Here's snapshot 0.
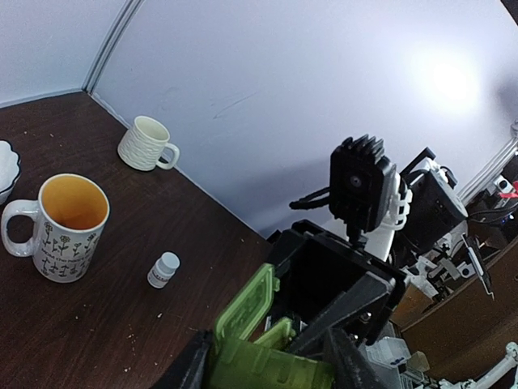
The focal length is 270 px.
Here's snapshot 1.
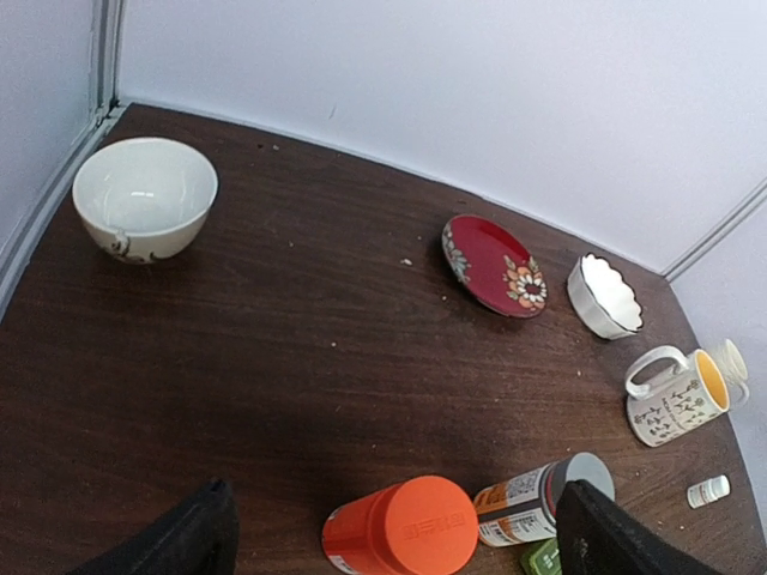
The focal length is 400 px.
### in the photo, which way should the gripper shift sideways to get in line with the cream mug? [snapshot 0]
left

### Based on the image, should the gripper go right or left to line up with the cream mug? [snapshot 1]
right

